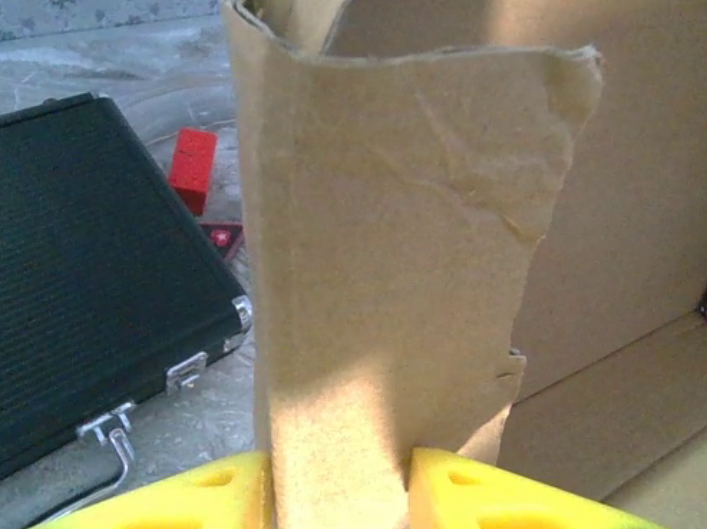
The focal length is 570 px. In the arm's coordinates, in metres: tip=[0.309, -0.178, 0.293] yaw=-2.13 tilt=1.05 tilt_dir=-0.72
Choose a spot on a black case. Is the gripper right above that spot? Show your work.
Black case: pixel (9, 298)
Going straight down, the gripper lands at: (337, 482)
Gap right in the image ≈ -0.130 m
Gap up in the image ≈ 0.132 m
Image right, in the arm's axes = (cos(yaw), sin(yaw)) = (cos(-2.13), sin(-2.13)) = (-0.531, -0.848)
Image up, in the arm's axes = (-sin(yaw), cos(yaw)) = (0.848, -0.531)
Move = gap right * image right + gap up * image up = -0.130 * (-0.531, -0.848) + 0.132 * (0.848, -0.531) = (0.181, 0.040) m
Goal = tip + move = (0.309, -0.178) + (0.181, 0.040) = (0.490, -0.138) m
Length of the move = sqrt(0.181^2 + 0.040^2) = 0.185 m
Lined up (within 0.02 m)? 0.185 >= 0.02, so no
